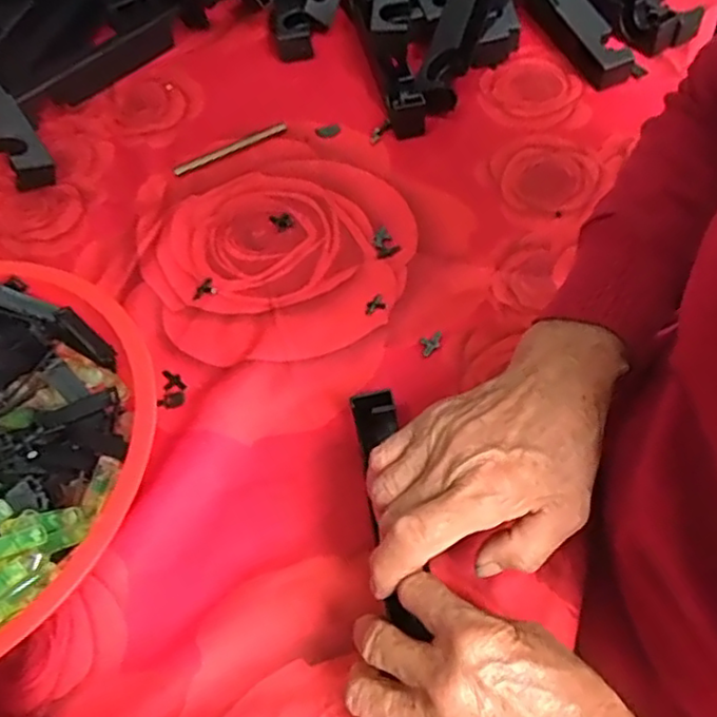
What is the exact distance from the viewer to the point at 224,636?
0.34m

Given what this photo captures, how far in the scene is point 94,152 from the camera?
2.025 feet

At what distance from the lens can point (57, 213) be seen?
0.56 m

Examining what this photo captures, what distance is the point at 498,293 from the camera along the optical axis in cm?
45.5

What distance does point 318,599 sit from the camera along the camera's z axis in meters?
0.35

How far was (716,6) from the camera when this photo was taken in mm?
668

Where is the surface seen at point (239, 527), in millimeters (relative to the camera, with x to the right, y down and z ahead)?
(-65, 95, 378)

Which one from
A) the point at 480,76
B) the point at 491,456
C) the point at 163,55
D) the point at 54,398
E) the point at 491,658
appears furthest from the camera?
the point at 163,55

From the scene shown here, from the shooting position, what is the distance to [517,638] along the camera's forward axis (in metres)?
0.25

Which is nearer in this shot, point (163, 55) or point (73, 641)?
point (73, 641)

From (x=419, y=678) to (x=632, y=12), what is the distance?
583 millimetres

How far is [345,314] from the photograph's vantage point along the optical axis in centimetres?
45.4

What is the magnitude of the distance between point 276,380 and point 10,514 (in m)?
0.16

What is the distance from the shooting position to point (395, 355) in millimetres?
435

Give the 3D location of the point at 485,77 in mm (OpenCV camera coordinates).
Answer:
(112, -241, 611)

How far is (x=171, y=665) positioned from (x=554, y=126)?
1.590 ft

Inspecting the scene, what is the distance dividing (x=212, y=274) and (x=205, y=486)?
166 millimetres

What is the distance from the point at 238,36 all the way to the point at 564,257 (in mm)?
412

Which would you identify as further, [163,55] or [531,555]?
[163,55]

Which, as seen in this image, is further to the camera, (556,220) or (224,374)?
(556,220)

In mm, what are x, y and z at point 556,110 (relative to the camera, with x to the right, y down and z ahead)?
(166, -204, 580)

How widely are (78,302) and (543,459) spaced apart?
0.28 m

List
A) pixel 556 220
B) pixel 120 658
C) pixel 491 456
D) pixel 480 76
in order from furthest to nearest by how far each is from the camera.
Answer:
pixel 480 76 → pixel 556 220 → pixel 120 658 → pixel 491 456
